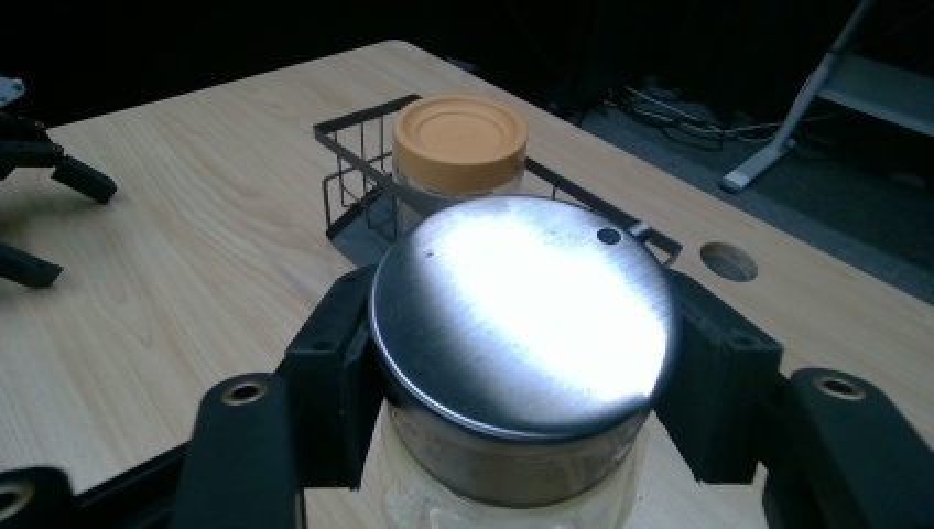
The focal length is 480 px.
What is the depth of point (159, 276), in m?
0.350
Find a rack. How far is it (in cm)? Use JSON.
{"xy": [351, 223], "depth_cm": 39.5}
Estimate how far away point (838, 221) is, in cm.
157.5
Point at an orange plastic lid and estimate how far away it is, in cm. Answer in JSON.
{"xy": [459, 133], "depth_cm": 28.4}
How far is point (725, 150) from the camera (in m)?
1.834
